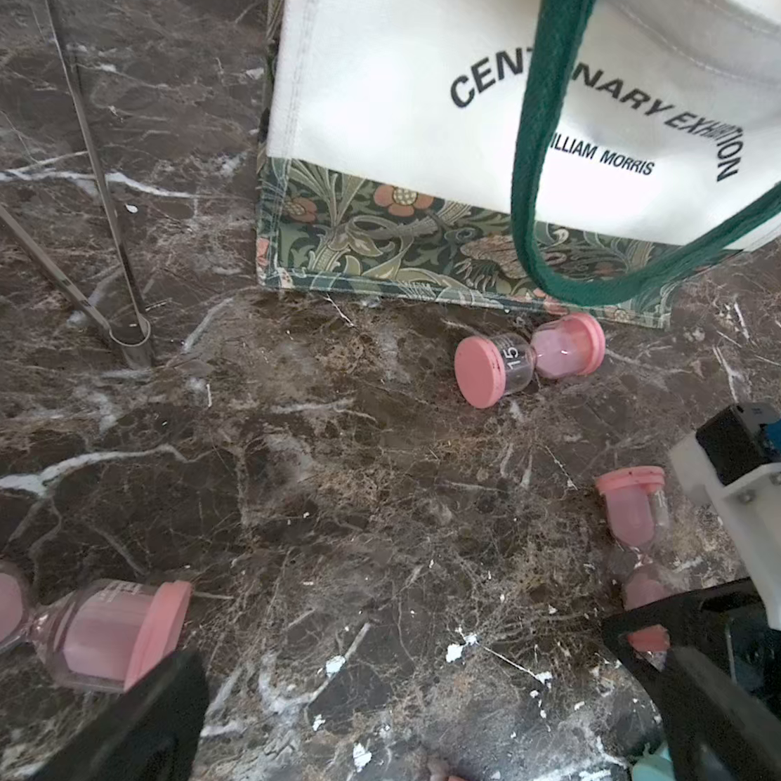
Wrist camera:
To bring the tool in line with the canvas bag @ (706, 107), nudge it right.
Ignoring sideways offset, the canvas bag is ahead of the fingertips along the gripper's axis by 178 millimetres.
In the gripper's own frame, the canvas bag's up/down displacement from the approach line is 105 millimetres up.
